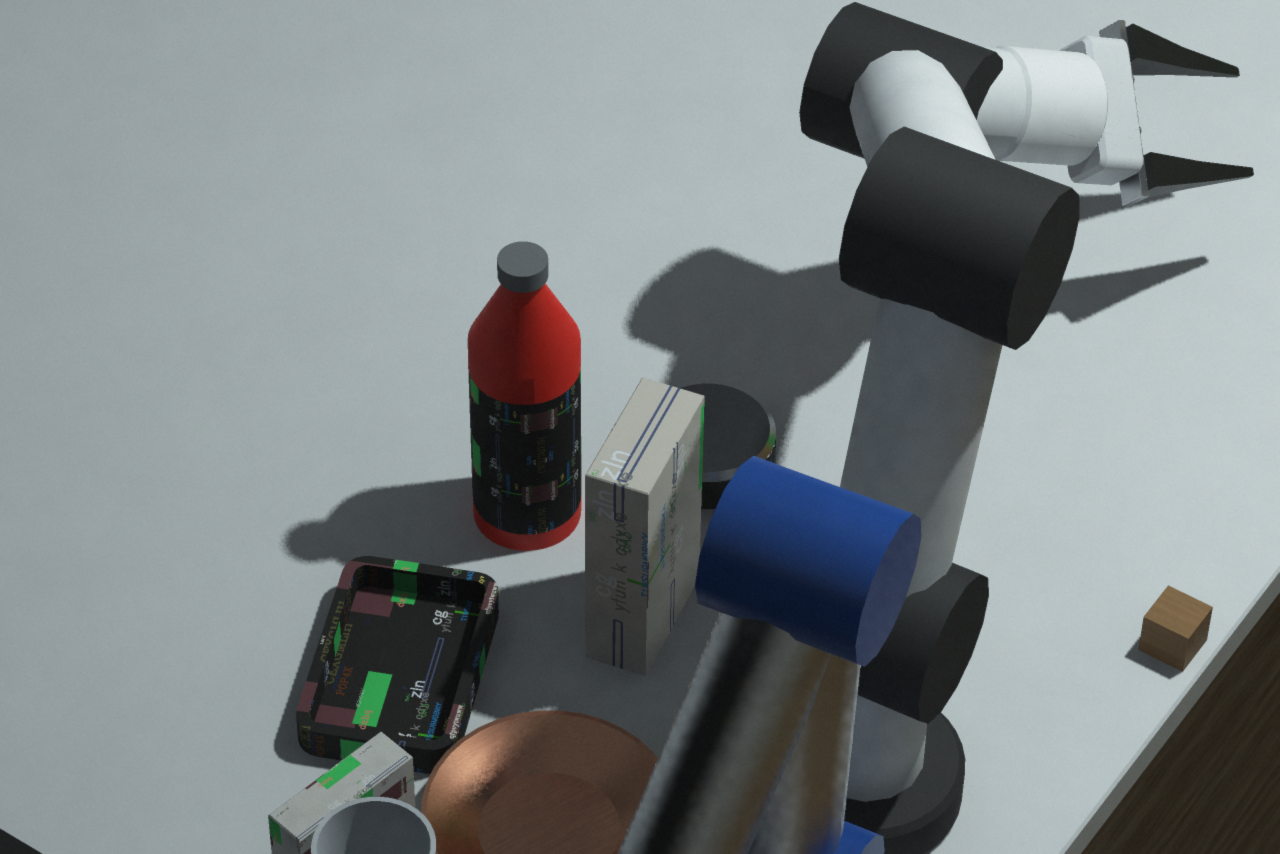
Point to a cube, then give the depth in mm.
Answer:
(1175, 628), 2276 mm

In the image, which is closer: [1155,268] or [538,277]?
[538,277]

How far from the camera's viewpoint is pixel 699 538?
2.313 m

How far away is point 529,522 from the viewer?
2.337 m

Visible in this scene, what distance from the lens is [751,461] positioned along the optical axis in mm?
1875

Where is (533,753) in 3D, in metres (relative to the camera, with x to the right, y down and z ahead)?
(-0.062, 0.192, 2.232)

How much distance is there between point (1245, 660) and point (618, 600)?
1.321 m

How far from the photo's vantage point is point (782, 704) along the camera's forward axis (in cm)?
188.1

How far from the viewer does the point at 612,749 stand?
87.65 inches

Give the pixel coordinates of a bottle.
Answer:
[525,408]

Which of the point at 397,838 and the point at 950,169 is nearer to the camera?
the point at 950,169

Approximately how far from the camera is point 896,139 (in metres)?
1.978

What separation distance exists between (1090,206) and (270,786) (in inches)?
28.55

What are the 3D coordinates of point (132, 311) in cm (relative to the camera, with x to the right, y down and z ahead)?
(-33.3, -7.6, 249.9)

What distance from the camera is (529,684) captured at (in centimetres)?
228.1

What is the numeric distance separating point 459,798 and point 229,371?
0.393m

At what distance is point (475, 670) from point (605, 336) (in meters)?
0.315

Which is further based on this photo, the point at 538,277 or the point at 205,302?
the point at 205,302

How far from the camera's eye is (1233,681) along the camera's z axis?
3.420 m
